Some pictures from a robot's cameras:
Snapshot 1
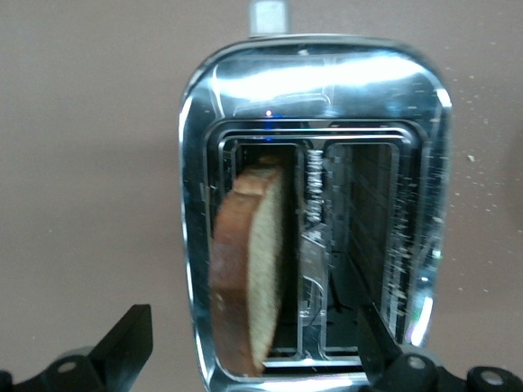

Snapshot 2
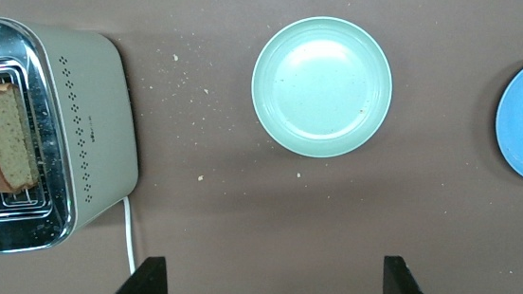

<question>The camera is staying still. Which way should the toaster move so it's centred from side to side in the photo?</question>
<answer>right</answer>
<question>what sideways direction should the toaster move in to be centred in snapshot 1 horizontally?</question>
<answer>left</answer>
